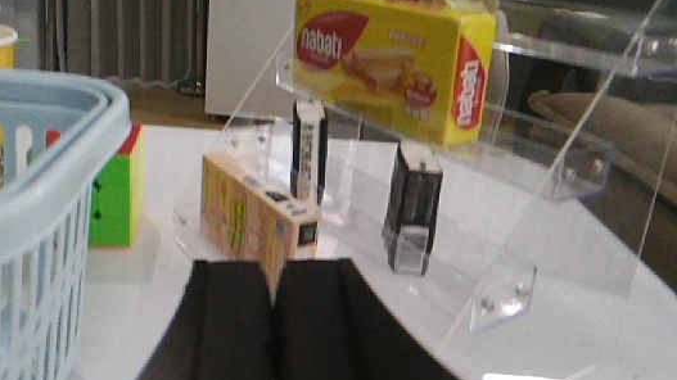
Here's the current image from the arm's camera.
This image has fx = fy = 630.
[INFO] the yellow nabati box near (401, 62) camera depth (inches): 18.7
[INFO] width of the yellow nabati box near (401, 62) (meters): 0.094
